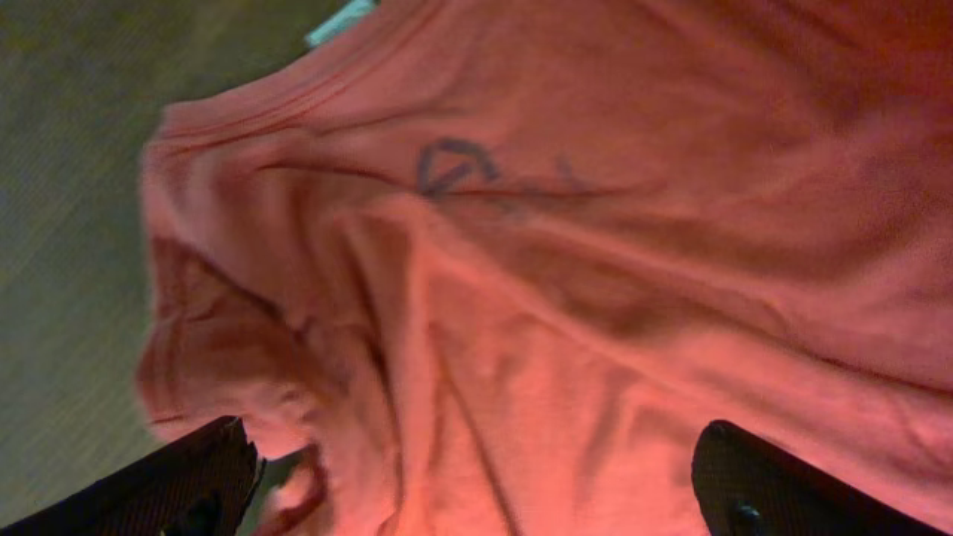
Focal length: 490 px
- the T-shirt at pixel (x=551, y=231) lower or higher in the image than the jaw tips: Higher.
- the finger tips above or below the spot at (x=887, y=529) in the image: Above.
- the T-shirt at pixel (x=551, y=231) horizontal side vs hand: Right.
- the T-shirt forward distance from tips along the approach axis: 123 mm.
